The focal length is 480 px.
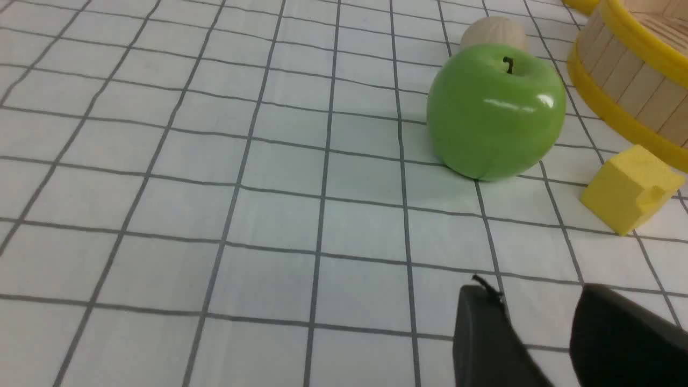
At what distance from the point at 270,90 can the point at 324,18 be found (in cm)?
12.0

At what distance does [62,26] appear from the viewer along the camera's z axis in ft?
1.148

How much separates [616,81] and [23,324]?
403 millimetres

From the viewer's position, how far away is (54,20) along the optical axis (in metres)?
0.354

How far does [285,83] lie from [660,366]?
0.989 ft

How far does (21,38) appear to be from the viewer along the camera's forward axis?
1.091 feet

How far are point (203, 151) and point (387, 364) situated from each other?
161mm

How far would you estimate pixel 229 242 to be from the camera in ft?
0.811

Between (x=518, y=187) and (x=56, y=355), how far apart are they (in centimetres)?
26.5

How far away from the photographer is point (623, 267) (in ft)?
0.925

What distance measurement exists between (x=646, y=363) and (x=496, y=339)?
0.027m

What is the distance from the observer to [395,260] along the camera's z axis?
25.7 cm

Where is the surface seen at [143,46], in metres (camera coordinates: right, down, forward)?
(-0.146, -0.109, 0.349)

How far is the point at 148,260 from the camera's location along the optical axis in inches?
9.15

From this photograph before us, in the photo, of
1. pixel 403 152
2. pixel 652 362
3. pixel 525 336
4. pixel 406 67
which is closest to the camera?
pixel 652 362

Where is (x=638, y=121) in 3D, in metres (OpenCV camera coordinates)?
(0.215, -0.058, 0.360)

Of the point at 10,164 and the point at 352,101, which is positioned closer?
the point at 10,164

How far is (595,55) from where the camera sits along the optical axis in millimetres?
391

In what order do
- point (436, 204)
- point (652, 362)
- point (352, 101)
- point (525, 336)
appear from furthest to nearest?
point (352, 101), point (436, 204), point (525, 336), point (652, 362)

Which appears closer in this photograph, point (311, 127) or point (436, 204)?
point (436, 204)

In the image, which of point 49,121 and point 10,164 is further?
point 49,121

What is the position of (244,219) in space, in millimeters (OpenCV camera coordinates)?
(-55, 10, 259)

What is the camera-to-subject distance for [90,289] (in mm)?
218
